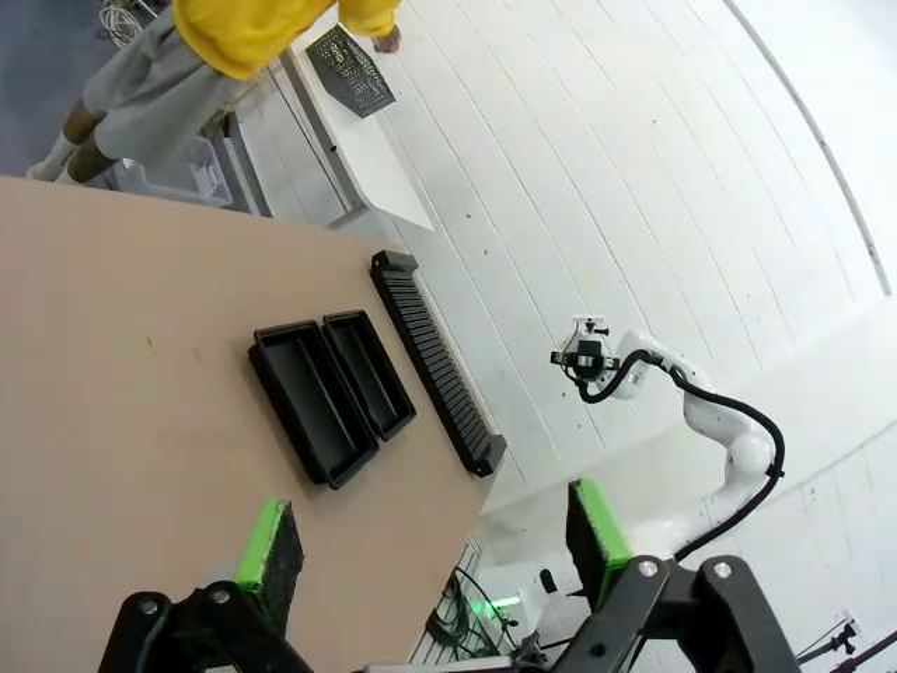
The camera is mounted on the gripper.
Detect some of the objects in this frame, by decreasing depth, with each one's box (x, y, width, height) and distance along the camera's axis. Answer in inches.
1. clear plastic bin: [114, 136, 119, 72]; 75.4 in
2. black perforated basket: [307, 25, 88, 93]; 53.7 in
3. black slotted rack: [370, 251, 136, 226]; 38.9 in
4. black plastic tray: [324, 311, 92, 129]; 30.2 in
5. black plastic tray: [248, 321, 130, 168]; 23.4 in

